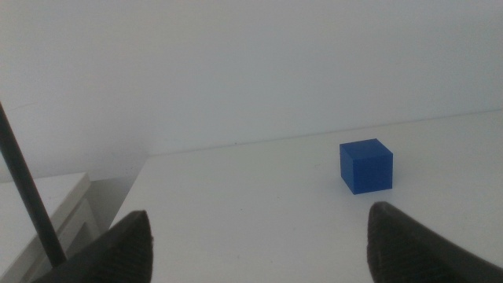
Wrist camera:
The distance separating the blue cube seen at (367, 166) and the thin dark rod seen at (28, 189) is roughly 15 inches.
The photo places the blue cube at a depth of 17 inches.
